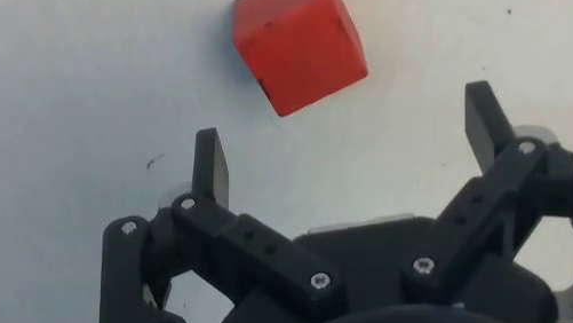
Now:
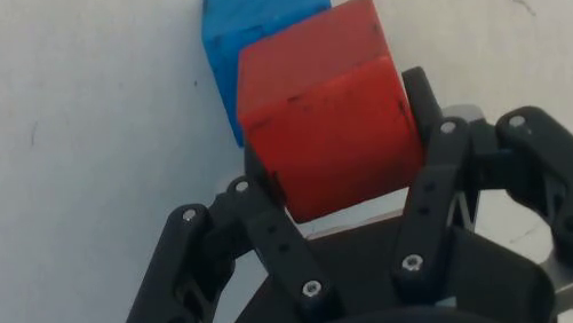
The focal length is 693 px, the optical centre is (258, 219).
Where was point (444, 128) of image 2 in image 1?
moved
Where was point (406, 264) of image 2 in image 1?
moved
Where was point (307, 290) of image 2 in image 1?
moved
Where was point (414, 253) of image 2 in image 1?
moved
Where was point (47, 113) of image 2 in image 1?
out of view
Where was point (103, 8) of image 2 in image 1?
out of view
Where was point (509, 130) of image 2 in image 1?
moved
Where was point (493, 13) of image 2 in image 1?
out of view
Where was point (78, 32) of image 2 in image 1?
out of view
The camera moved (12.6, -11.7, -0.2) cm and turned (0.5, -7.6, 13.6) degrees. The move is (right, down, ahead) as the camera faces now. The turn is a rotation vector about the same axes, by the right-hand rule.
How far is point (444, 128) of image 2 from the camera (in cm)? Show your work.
Same point in image 1: it moved, so can't triangulate
Estimated depth ≈ 18.0 cm
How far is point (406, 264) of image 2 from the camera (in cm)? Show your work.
Same point in image 1: it moved, so can't triangulate
Estimated depth ≈ 13.5 cm
